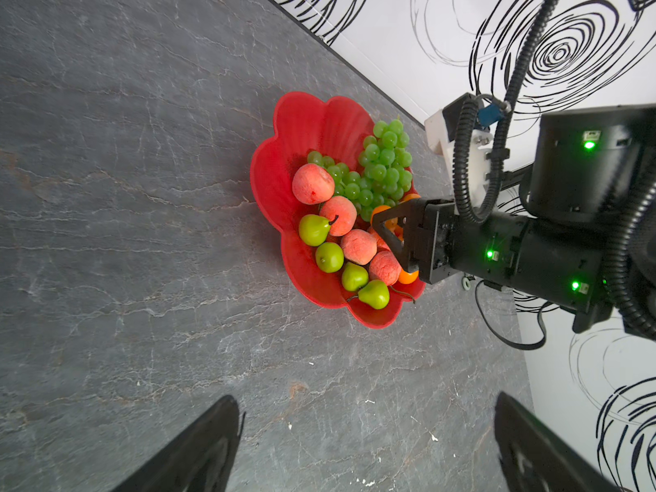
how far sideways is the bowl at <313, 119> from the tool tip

2.4 inches to the left

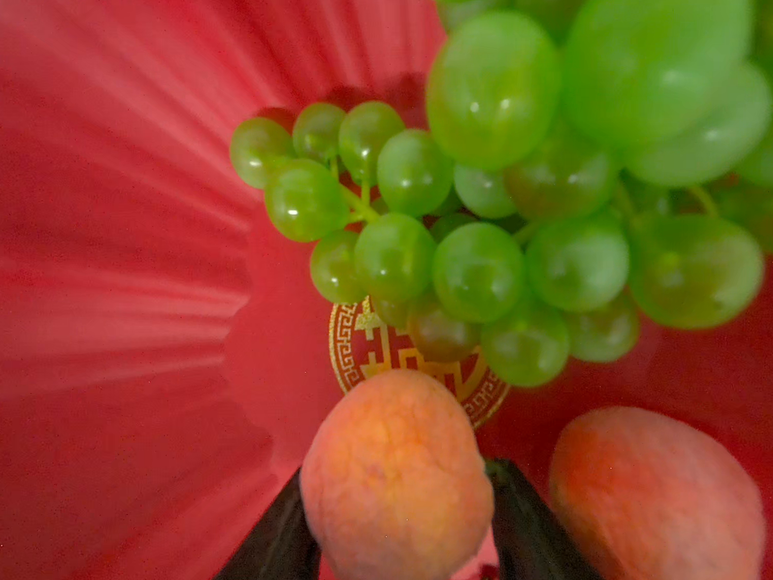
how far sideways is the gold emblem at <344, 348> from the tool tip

0.8 inches to the left

